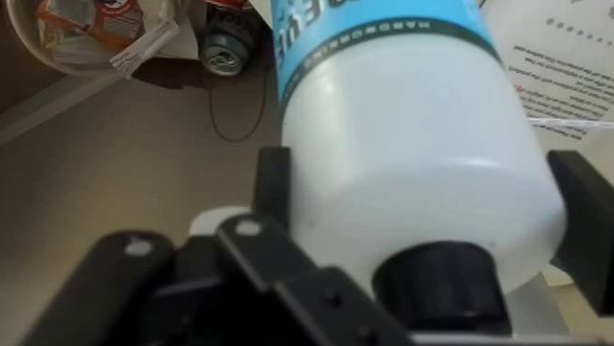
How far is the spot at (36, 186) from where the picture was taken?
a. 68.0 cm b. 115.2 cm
b.
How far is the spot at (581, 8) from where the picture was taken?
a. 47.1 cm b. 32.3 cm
b.
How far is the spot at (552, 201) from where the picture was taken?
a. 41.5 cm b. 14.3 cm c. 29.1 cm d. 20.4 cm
b.
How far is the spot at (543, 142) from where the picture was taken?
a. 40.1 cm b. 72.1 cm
a.
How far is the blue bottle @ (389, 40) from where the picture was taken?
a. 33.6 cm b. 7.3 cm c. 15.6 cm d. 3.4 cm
c.
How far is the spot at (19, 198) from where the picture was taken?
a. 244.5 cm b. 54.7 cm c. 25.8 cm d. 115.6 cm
d.
